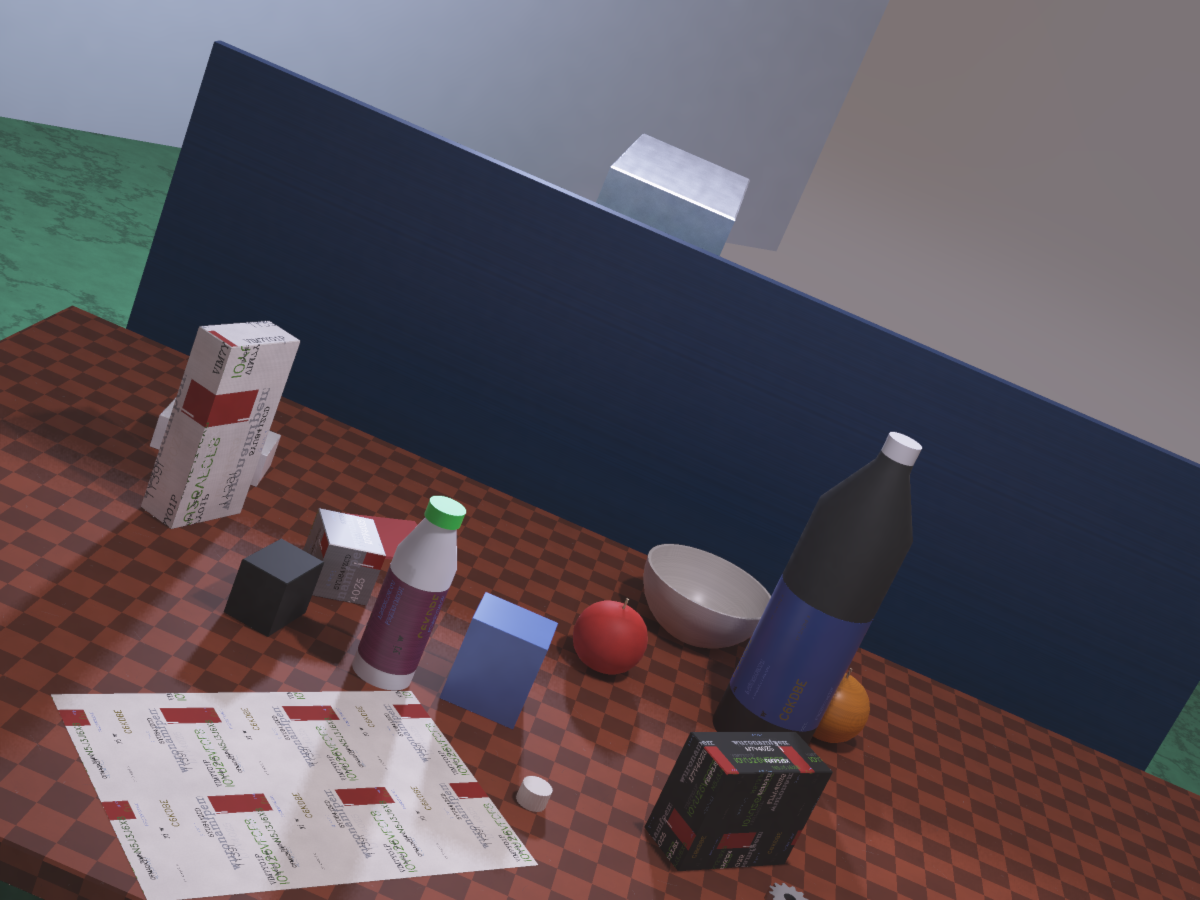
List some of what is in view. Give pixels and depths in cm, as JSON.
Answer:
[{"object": "box", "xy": [737, 799], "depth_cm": 121.8}]

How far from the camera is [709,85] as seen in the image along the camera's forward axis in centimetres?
614.6

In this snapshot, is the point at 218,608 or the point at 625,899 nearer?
the point at 625,899

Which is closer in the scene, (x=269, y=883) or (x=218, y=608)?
(x=269, y=883)

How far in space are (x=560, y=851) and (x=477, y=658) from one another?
0.18 m

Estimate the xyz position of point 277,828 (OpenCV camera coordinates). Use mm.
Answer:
(-217, 255, 1088)

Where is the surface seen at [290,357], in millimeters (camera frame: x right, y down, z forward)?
(-271, -81, 1414)

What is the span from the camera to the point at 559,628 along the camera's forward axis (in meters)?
1.51

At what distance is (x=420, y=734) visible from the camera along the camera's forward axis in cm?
125.9

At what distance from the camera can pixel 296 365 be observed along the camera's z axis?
198.3cm

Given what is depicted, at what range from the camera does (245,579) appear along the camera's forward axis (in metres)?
1.29

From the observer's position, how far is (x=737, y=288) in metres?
1.88

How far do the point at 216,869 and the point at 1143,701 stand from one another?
1.30 m

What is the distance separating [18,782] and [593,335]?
3.346 ft

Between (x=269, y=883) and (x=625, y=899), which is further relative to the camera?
(x=625, y=899)

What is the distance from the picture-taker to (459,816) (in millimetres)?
1181

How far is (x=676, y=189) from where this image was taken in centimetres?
358.7

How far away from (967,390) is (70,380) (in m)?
0.99
